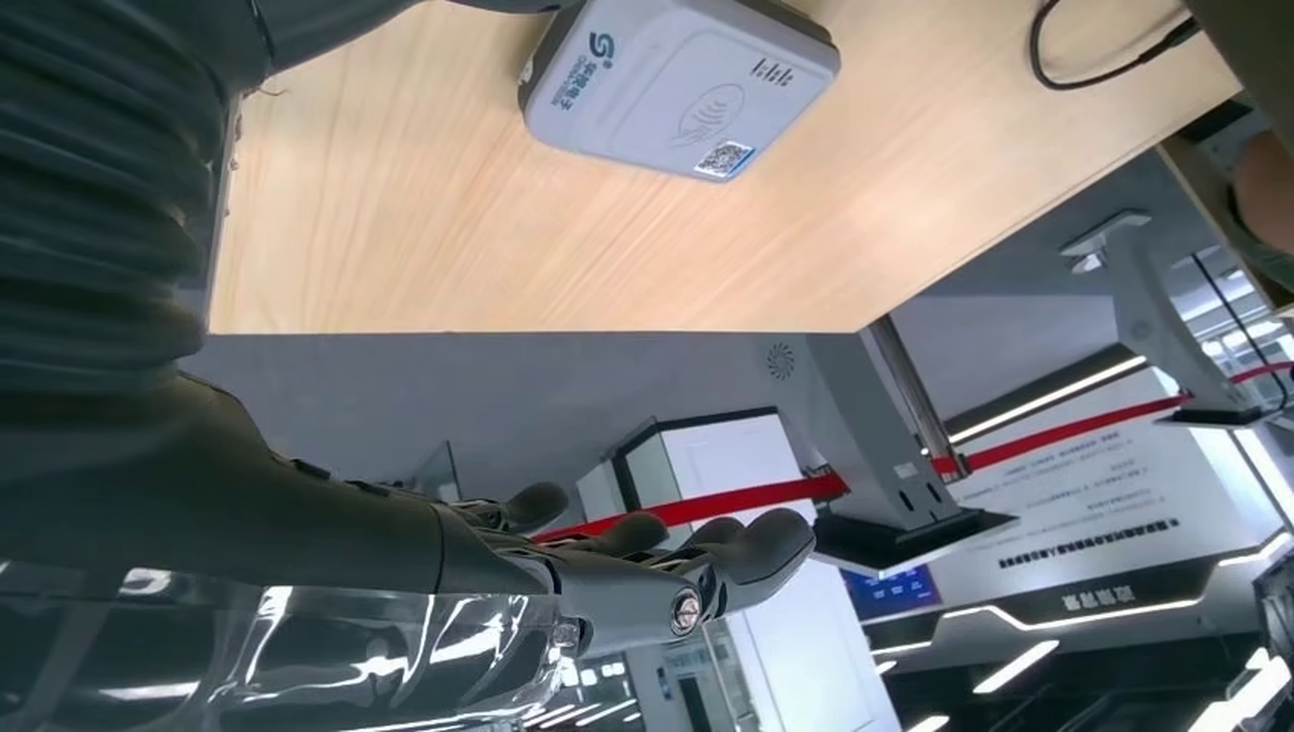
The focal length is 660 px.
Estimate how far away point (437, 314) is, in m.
0.426
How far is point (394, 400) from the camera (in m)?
2.427
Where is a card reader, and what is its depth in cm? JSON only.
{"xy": [667, 83], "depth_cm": 26.1}
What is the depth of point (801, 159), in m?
0.394
